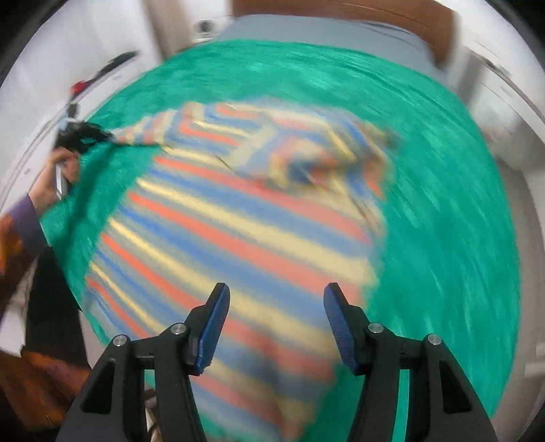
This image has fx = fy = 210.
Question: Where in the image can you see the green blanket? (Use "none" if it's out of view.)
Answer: <442, 239>

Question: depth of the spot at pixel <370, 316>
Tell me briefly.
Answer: Close to 7.5 inches.

